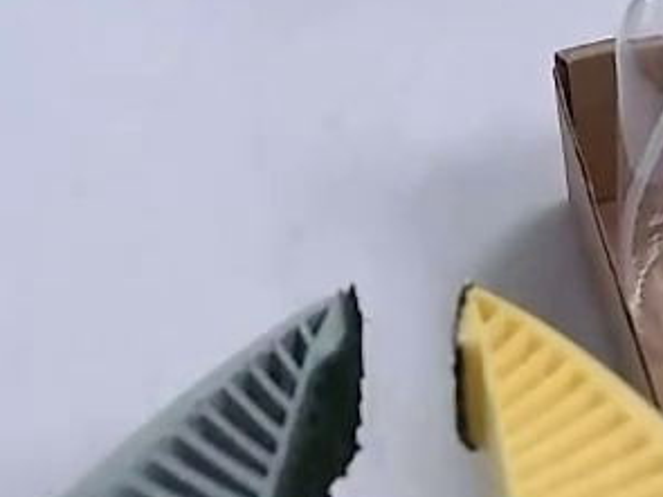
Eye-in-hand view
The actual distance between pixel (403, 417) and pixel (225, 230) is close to 8 centimetres.
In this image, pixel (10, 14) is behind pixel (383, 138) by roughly 7 centimetres.
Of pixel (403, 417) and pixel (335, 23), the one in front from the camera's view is pixel (403, 417).
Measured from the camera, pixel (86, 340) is 27 centimetres away.
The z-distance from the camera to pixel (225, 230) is 28 centimetres.
